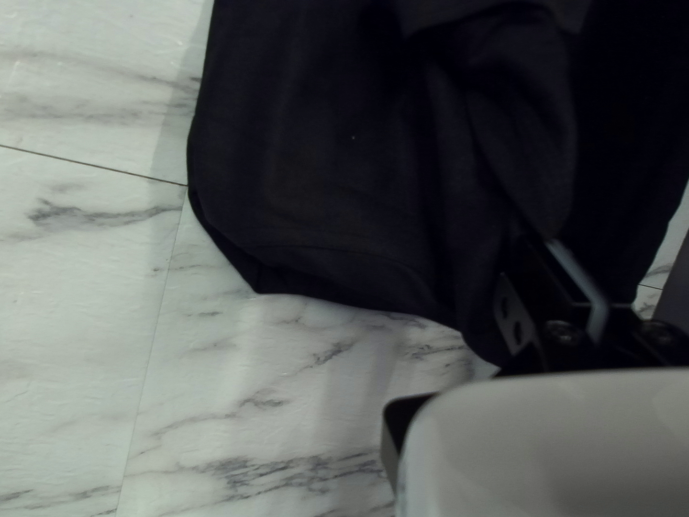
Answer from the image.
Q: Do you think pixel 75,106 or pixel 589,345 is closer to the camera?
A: Pixel 589,345.
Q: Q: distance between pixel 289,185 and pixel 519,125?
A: 116 mm.
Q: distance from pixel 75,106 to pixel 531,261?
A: 216 mm.
